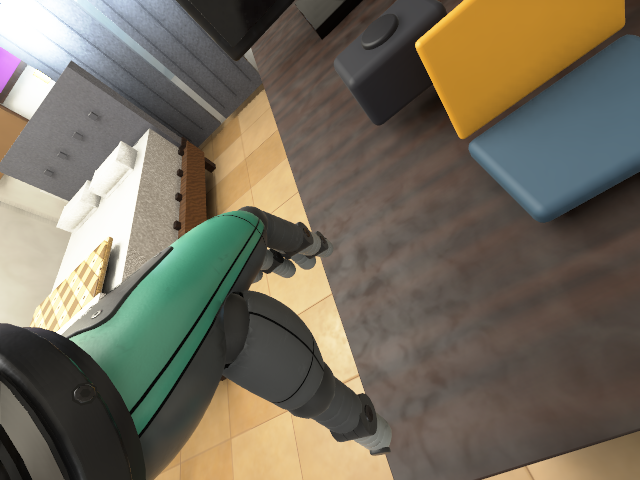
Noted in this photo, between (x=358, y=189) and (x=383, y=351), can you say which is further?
(x=358, y=189)

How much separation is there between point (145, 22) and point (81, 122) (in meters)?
0.93

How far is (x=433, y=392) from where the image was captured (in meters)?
0.32

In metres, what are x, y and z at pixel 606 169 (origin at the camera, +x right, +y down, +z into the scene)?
(0.253, -0.062, 0.272)

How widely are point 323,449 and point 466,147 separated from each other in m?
1.29

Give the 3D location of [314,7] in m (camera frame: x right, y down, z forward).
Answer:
(-0.015, -0.624, 0.828)

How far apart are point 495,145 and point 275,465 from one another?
1519 mm

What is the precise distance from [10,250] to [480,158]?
4.35 m

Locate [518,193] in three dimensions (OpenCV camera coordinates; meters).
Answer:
(0.200, -0.047, 0.310)

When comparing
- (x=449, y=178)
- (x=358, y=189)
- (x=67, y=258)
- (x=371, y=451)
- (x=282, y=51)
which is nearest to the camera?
(x=371, y=451)

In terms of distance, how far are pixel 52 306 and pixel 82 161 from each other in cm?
135.8

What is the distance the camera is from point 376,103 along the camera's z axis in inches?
16.67

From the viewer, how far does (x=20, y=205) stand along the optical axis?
341.5cm

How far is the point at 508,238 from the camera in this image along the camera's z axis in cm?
33.5

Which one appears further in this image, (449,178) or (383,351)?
(449,178)

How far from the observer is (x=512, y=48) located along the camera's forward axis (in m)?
0.31

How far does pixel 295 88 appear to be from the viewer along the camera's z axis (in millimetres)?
768

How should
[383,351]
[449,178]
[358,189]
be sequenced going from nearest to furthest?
[383,351], [449,178], [358,189]

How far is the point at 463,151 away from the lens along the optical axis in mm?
412

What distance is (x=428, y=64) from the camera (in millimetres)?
305

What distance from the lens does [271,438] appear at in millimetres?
1401

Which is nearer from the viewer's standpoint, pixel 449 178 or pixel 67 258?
pixel 449 178

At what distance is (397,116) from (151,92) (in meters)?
3.02
